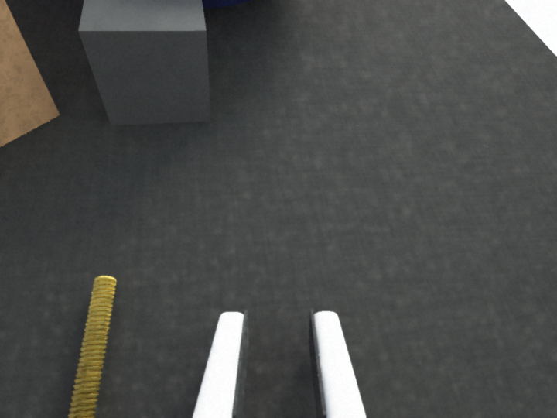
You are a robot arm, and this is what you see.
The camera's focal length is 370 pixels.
how far is the block @ column 148, row 59 from the bolt @ column 93, row 349 in real life
No need to be exact. Don't use digits.
ninety-two millimetres
Depth of the bolt @ column 93, row 349 from the viewer? No need to be exact. Don't use digits.
ninety-four millimetres
How far is pixel column 79, row 154 away from pixel column 381, row 125? No need to be exact. Don't use digits.
one hundred twenty-three millimetres
Tell me the distance between the camera and the block @ column 148, row 59. No need to be exact. Don't use digits.
one hundred twenty-seven millimetres
How much greater is the camera distance to pixel column 381, row 125 than to pixel column 169, row 233? No need to be exact. Don't use digits.
forty-two millimetres
Tell me how far into the scene pixel column 302, row 105 sits, measured from the camera. No need to be exact. Don't use digits.
one hundred sixty-six millimetres
Which of pixel column 183, row 141 or pixel column 367, row 108 is the shorter distance from the camera?
pixel column 183, row 141
I'd like the distance from the camera to pixel column 36, row 303. No need to be exact. Don't use digits.
one hundred five millimetres
